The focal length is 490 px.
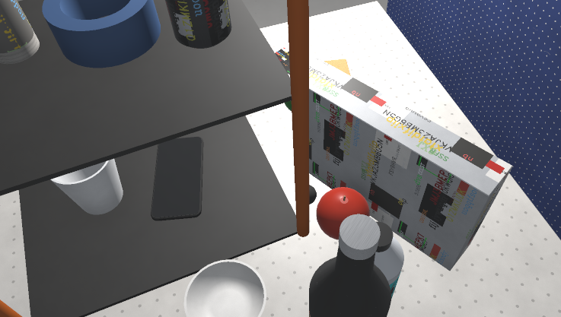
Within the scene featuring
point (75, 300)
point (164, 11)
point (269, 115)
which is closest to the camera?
point (164, 11)

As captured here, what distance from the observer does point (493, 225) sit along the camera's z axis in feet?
2.29

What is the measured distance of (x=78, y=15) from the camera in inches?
21.83

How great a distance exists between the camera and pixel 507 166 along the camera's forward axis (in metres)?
0.53

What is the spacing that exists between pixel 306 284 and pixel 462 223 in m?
0.22

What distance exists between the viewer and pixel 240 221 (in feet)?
2.34

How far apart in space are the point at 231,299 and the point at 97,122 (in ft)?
0.98

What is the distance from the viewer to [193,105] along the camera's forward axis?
48.3 centimetres

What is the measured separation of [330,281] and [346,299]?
0.065ft

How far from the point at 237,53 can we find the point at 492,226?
441 millimetres

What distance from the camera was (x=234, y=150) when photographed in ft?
2.62

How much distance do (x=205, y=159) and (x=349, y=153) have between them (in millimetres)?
254

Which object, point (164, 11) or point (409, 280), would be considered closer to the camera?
point (164, 11)

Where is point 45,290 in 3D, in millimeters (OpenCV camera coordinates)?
(-317, 177, 664)

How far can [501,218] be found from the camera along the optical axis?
70.3 centimetres

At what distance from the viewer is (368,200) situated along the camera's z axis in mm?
691

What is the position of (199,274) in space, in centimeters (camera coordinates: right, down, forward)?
(-10.6, 15.2, 64.1)

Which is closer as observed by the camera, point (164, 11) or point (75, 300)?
point (164, 11)

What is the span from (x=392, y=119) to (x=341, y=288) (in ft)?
0.81

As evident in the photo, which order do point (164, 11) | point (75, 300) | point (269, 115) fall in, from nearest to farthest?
1. point (164, 11)
2. point (75, 300)
3. point (269, 115)

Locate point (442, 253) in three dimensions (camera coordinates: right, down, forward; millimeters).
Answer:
(214, 126, 643)

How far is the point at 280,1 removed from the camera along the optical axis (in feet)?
7.81
